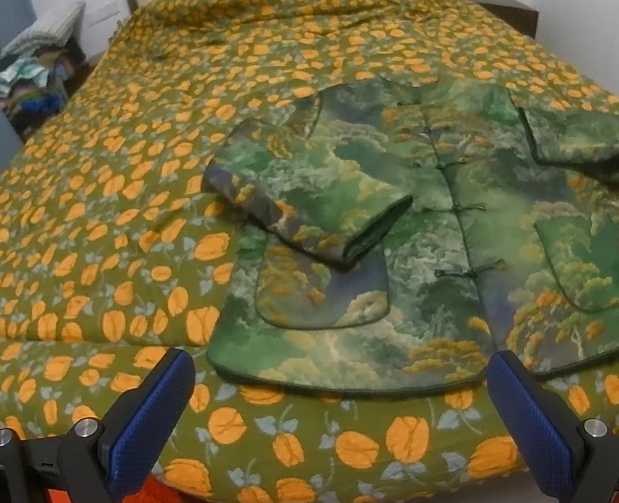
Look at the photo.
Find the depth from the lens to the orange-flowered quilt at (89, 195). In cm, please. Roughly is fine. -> 63 cm
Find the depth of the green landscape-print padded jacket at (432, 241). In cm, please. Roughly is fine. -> 41 cm
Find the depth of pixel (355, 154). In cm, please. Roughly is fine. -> 52 cm
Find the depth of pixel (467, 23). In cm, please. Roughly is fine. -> 101 cm
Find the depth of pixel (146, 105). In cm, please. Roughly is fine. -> 88 cm
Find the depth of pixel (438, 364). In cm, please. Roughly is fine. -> 31 cm
